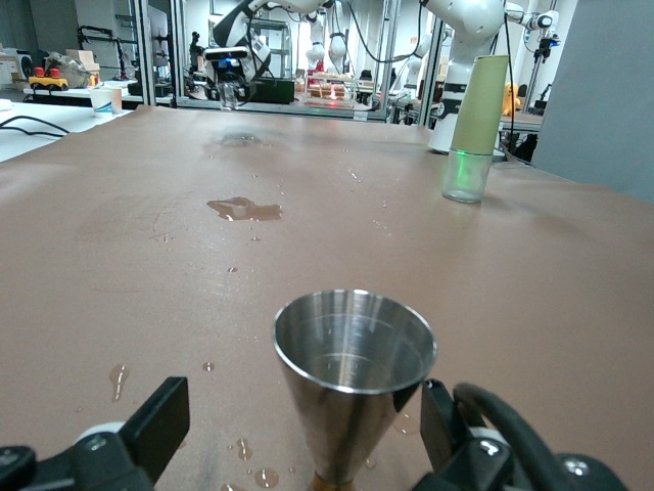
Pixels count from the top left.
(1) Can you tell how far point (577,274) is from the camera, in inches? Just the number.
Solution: 17.7
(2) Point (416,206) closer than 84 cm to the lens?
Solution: Yes.
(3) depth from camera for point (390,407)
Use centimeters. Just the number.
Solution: 12.7
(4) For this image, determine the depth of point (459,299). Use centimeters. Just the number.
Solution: 37.9
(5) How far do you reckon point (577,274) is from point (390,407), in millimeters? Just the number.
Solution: 418
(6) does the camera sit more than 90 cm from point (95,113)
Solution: Yes.
